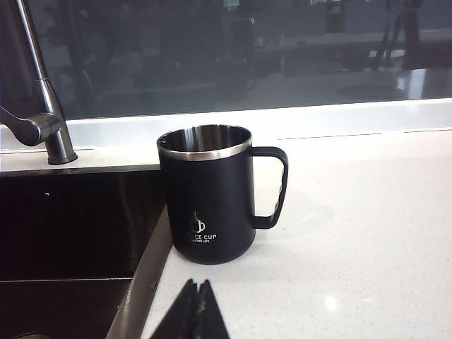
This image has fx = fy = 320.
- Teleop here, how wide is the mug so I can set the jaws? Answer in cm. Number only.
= 10.7
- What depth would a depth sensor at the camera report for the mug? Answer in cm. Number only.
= 25.8
